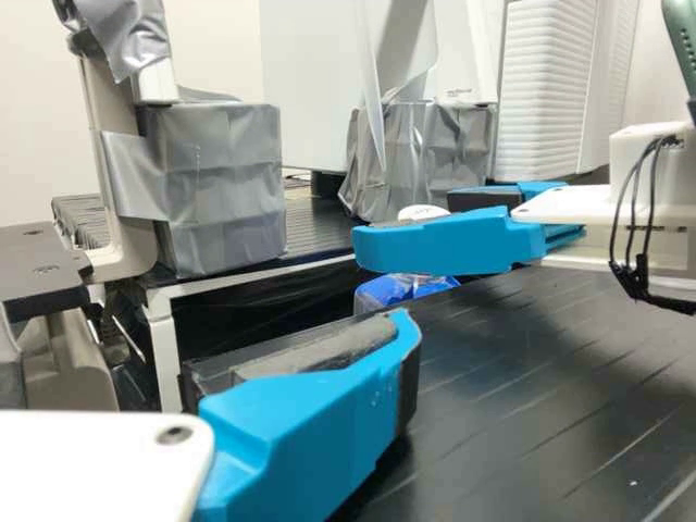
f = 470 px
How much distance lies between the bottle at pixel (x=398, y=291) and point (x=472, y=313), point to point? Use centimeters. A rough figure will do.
approx. 7 centimeters
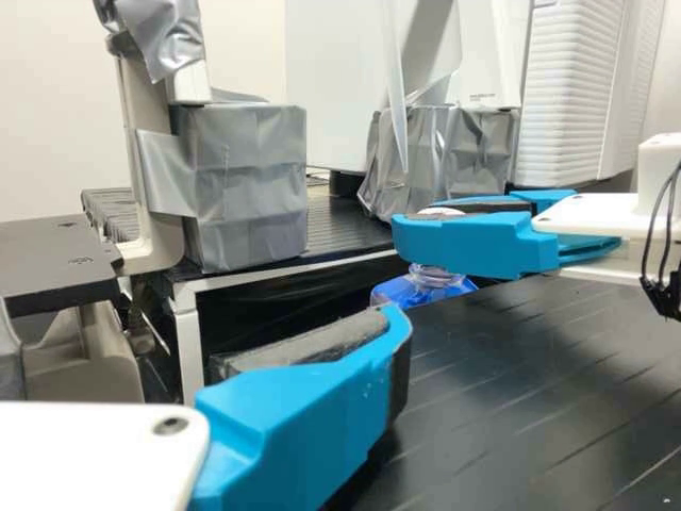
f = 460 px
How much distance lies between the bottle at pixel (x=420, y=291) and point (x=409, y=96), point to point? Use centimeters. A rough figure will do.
approx. 24 centimeters
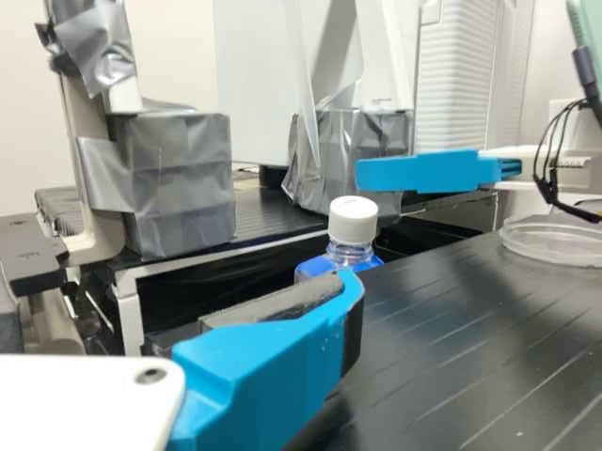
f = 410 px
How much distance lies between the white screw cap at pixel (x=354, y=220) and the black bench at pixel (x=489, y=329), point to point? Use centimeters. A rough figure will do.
approx. 13 centimeters
